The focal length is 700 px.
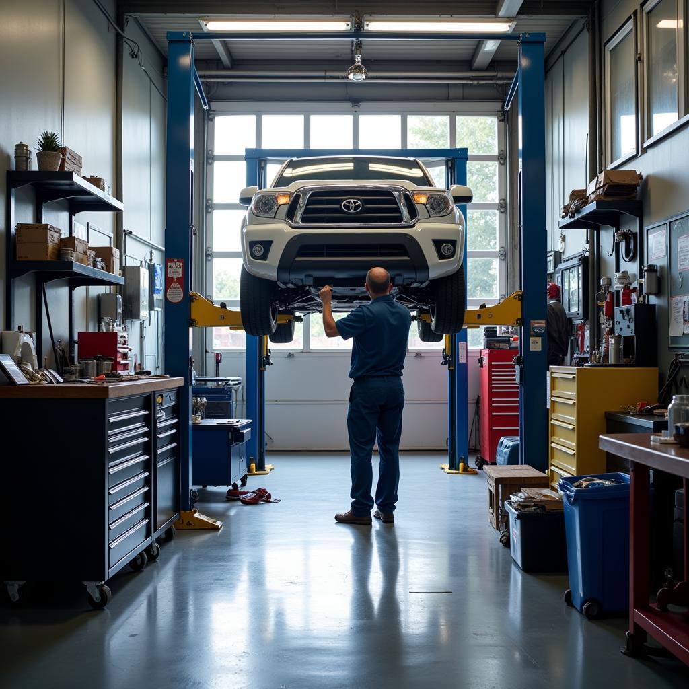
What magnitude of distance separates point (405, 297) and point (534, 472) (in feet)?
4.65

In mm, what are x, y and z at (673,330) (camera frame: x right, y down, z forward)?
(2329, -98, 4957)

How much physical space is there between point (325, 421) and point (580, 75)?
16.9 ft

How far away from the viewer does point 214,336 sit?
31.4ft

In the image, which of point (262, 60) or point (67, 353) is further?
point (262, 60)

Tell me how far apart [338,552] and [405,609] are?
3.39 feet

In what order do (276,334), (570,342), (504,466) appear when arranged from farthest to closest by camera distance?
(570,342) > (276,334) > (504,466)

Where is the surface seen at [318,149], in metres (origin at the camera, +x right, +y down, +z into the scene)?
(-0.25, -1.85, 6.65)

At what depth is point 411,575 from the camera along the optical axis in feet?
12.0

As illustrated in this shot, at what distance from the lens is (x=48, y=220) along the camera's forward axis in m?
5.21

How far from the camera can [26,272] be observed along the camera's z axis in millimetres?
4605

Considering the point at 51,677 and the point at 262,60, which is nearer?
the point at 51,677

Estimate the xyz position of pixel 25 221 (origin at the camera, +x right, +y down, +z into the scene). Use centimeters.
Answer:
(-220, -85, 482)

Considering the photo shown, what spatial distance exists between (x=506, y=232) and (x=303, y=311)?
4.84 meters

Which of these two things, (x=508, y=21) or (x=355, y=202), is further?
(x=508, y=21)

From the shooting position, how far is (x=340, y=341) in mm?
9586

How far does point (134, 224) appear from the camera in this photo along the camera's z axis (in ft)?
25.3

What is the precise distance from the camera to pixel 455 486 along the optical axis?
649 cm

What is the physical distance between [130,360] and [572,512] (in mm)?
4695

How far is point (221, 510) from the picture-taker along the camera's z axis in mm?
5387

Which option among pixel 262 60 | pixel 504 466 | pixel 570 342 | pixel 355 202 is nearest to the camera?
pixel 355 202

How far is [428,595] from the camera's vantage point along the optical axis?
11.0 ft

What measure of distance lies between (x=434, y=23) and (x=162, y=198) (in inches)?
174
